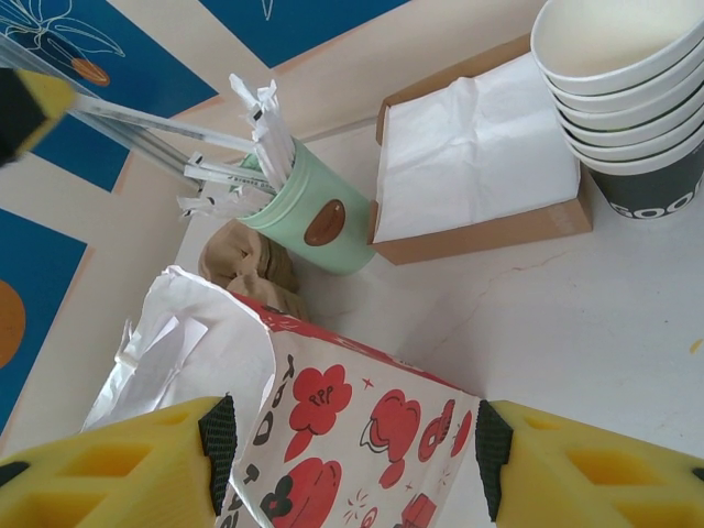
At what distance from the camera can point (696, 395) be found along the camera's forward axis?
0.292 meters

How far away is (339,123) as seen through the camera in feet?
2.258

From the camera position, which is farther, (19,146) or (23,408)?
(23,408)

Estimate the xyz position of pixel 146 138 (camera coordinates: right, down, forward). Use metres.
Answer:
(-0.407, -0.252, 0.860)

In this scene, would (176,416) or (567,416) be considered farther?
(567,416)

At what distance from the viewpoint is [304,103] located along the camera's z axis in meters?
0.665

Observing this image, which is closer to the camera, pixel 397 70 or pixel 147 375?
pixel 147 375

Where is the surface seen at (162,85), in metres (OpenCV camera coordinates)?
(-0.307, -0.293, 0.702)

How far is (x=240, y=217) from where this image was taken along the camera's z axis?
1.429 feet

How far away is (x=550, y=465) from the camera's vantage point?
0.065m

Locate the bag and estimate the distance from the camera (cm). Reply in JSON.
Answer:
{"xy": [363, 440], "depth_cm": 25.2}

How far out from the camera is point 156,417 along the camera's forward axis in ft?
0.260

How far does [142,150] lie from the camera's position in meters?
0.869

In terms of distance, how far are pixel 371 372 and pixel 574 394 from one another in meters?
0.192

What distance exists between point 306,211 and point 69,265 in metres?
0.565

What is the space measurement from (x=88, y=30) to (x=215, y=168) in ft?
1.193

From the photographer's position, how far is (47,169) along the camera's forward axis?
0.744 m

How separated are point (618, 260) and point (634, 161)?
0.111 meters
